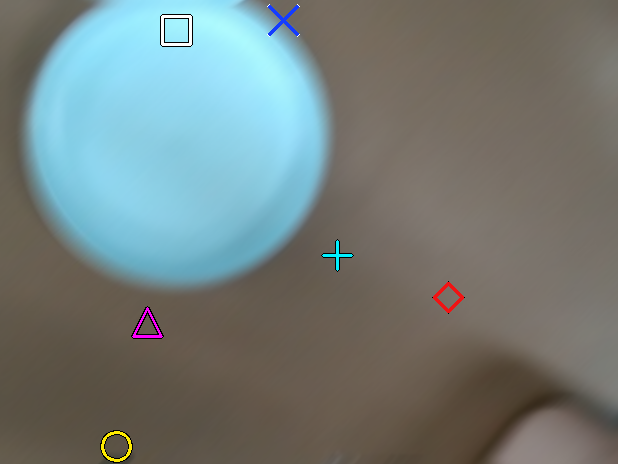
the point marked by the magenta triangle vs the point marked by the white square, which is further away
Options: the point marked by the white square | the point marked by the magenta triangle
the point marked by the magenta triangle
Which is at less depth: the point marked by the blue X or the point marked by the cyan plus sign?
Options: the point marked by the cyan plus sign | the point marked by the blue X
the point marked by the blue X
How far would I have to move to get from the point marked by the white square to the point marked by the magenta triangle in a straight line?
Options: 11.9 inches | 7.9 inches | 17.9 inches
7.9 inches
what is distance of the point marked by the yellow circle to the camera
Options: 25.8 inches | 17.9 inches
17.9 inches
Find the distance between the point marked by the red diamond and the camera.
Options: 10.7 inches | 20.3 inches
20.3 inches
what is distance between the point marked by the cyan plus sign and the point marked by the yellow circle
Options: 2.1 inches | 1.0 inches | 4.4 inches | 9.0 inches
9.0 inches
